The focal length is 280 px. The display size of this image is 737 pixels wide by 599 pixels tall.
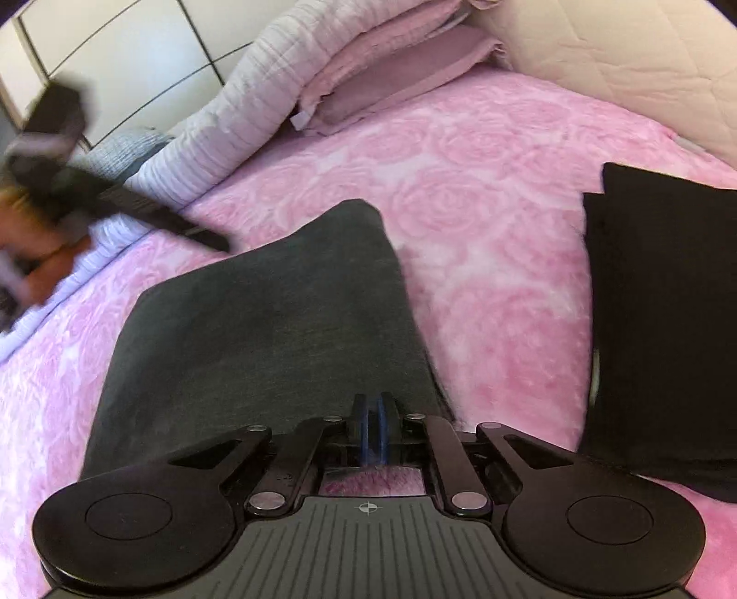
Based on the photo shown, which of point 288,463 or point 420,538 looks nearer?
point 420,538

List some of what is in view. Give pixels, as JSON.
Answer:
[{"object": "grey cloth", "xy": [258, 322]}]

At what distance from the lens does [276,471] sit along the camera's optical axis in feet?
0.210

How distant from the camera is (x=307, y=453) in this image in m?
0.074

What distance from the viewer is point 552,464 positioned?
6.3 centimetres

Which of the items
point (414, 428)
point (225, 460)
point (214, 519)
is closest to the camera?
point (214, 519)

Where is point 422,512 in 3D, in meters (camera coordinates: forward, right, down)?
(0.051, 0.012, 0.044)

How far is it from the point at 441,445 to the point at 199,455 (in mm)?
75

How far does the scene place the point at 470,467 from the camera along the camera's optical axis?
6.5 centimetres

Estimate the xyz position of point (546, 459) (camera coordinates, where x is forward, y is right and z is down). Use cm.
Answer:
(6.6, 5.5, 4.5)

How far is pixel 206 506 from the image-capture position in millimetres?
45

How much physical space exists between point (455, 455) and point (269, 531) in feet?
0.176

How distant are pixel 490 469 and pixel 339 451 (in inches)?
2.00

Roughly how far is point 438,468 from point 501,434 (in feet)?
0.098

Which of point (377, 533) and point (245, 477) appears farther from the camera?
point (245, 477)

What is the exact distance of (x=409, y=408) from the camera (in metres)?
0.133

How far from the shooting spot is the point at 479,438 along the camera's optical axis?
8.5 centimetres

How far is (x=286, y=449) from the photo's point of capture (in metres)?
0.075
